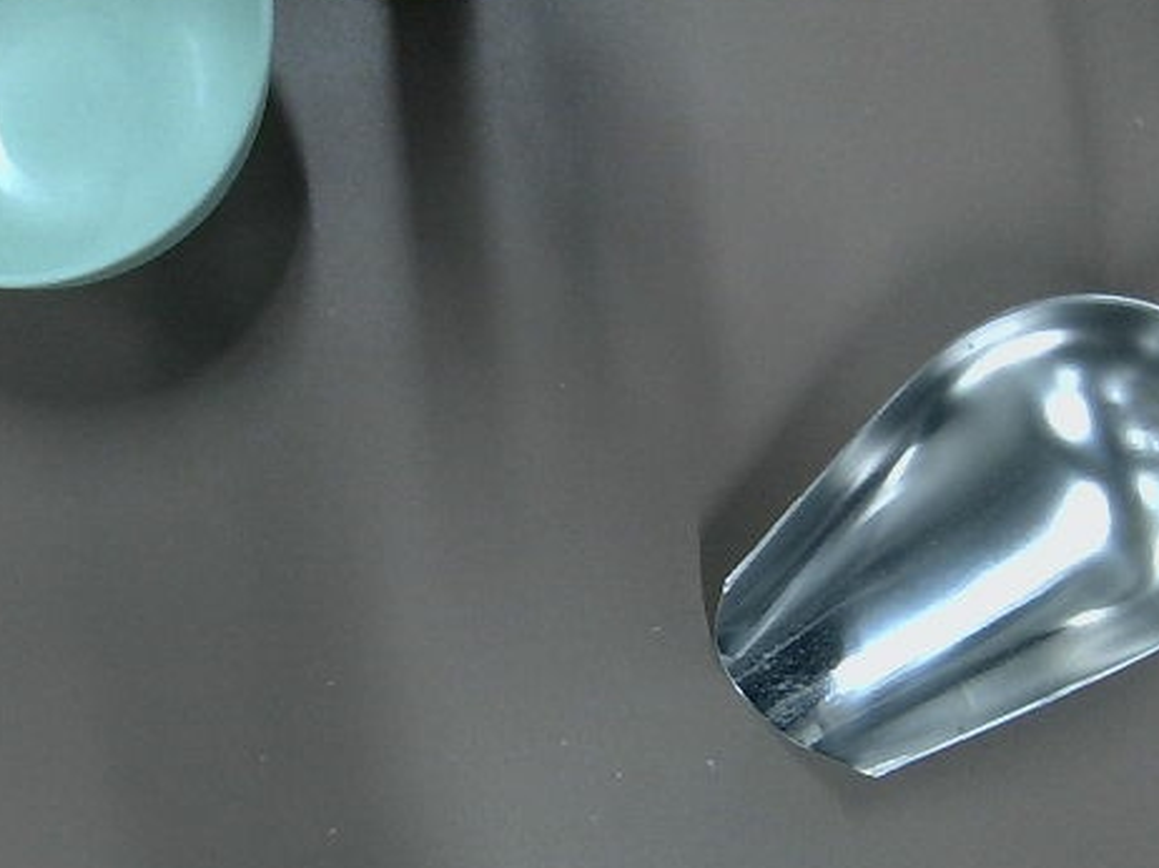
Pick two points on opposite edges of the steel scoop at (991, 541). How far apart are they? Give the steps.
Actual span ≈ 9.3 cm
Opposite edges: (905, 385), (1073, 688)
Span in the image = √((1073 − 905)² + (688 − 385)²) = 346 px
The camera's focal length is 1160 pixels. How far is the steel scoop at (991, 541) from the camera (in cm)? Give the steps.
Depth = focal length × actual span / span in the image = 1160 × 9.3 / 346 = 31.2 cm
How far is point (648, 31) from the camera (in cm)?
34.0
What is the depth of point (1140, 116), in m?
0.333
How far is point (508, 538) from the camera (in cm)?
34.3
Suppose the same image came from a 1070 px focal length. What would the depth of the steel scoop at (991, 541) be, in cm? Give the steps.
Depth = focal length × actual span / span in the image = 1070 × 9.3 / 346 = 28.8 cm
